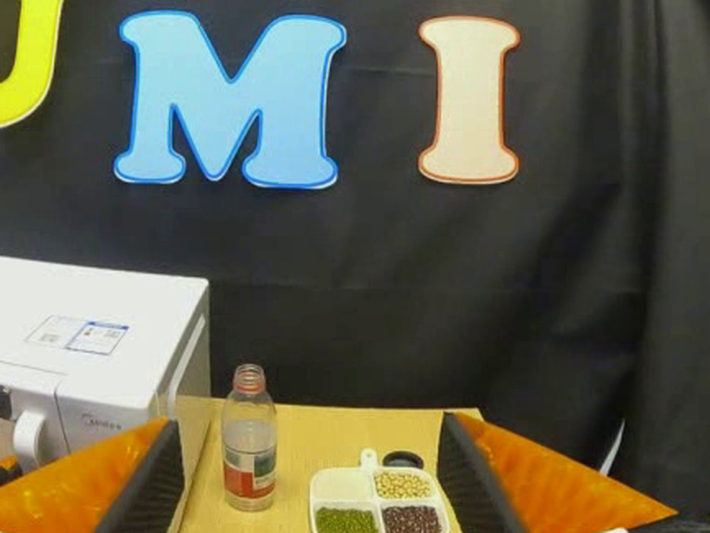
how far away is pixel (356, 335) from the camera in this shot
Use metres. 0.831 m
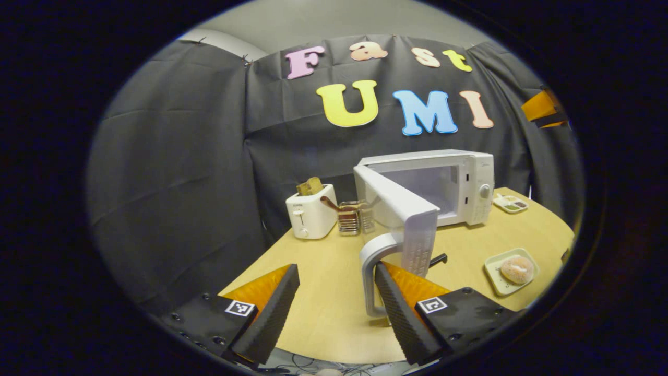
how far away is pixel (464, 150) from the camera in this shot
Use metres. 0.721 m
